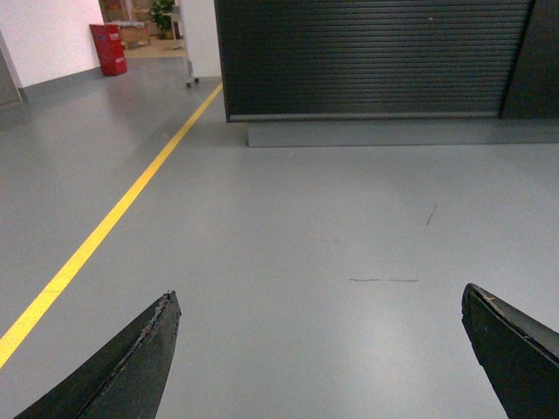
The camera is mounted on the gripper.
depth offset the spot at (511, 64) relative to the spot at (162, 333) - 1.49 meters
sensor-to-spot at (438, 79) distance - 1.61 meters
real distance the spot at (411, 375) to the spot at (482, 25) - 1.52 meters
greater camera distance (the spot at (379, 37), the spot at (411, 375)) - the spot at (379, 37)
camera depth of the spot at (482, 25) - 1.50 meters
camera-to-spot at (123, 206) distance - 1.31 meters
